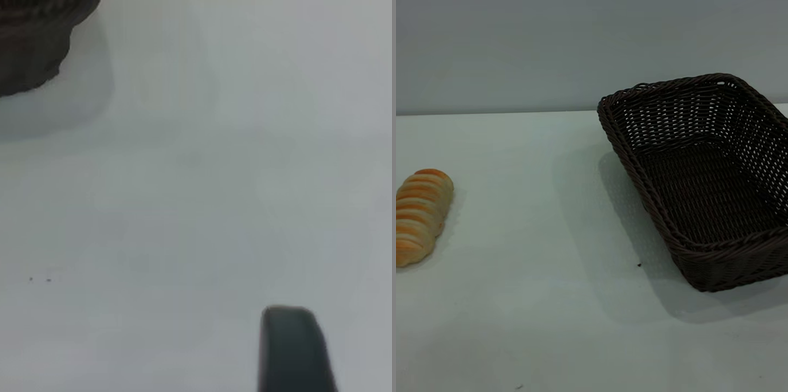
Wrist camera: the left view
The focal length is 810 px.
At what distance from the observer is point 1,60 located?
44.6 centimetres

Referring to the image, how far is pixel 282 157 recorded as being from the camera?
509mm

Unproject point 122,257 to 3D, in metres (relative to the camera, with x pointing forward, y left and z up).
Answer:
(0.466, 0.042, -0.035)

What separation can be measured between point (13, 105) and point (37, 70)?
0.038 m

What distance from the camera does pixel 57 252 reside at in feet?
1.517

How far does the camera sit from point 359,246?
48.6 cm

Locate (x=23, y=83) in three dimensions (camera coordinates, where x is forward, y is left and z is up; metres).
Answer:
(0.494, 0.106, 0.069)

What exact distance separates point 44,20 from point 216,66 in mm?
157

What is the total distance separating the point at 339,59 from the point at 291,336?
0.458 meters

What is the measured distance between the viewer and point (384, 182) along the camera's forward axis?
1.668 feet

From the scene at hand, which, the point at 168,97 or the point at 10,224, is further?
the point at 168,97

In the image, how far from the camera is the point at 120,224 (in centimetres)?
47.5

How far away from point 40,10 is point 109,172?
4.62 inches

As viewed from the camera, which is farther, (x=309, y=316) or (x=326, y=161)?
(x=326, y=161)

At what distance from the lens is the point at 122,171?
0.492 m

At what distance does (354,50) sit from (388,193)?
11.0 centimetres

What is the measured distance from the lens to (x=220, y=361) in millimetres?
443

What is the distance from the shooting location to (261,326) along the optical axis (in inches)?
17.80

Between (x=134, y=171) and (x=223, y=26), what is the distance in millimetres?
131

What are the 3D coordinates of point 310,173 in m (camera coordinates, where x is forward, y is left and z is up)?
(0.506, -0.070, 0.014)

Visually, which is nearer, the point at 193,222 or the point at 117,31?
the point at 193,222
